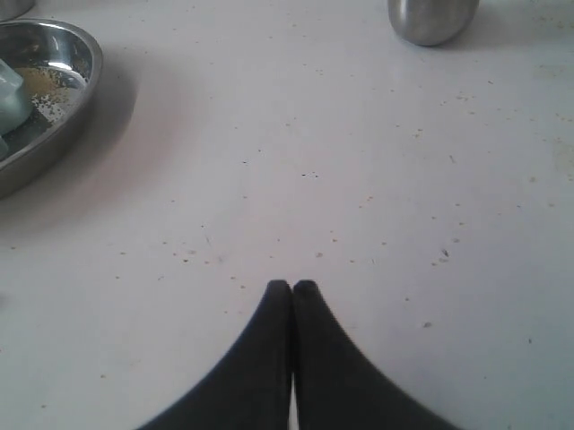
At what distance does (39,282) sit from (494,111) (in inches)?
13.19

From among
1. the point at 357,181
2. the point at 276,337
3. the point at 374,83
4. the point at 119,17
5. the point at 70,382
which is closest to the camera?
the point at 276,337

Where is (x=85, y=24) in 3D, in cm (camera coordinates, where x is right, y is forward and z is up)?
(-22.0, 49.2, 18.8)

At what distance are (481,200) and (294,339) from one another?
22.8 centimetres

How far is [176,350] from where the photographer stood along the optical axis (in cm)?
23.3

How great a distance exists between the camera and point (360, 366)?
0.076m

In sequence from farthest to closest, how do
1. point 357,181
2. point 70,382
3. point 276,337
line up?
point 357,181 > point 70,382 > point 276,337

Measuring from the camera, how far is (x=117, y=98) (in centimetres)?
39.0

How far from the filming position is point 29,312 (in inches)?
10.17

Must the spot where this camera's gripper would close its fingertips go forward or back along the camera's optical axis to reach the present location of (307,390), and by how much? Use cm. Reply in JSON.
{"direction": "back", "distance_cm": 4.9}

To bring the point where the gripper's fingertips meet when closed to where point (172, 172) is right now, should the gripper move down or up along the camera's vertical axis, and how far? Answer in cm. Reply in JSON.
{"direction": "up", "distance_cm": 4.8}

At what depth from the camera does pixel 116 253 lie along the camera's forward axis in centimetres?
27.9

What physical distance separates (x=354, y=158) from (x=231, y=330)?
5.83 inches

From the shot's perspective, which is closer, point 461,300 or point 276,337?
point 276,337

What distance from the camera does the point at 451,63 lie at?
38.1 centimetres

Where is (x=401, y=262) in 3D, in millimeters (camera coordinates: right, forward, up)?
(67, 256, -39)

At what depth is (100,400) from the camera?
0.723 feet

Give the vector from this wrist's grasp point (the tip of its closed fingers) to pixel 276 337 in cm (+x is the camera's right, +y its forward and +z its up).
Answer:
(-0.3, -3.3, 0.4)

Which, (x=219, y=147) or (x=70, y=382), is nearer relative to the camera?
(x=70, y=382)

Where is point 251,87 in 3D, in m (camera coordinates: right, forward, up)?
(-0.029, 0.383, 0.094)

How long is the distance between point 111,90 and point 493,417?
37.4cm

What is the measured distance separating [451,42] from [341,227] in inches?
9.16

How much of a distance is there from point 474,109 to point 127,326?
285mm

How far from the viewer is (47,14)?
0.519m

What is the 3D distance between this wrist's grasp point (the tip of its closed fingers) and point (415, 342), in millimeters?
130

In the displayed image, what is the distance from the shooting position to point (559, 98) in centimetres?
34.0

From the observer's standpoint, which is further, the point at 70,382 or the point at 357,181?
the point at 357,181
